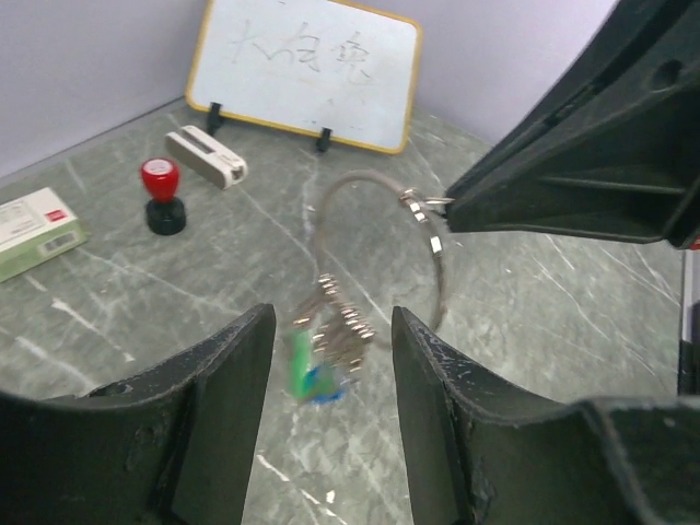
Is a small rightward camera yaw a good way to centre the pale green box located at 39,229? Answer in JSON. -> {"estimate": "no"}
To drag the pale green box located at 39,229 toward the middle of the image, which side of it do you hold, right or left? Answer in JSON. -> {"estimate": "right"}
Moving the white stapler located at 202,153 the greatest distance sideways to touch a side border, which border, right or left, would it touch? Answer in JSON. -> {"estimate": "right"}
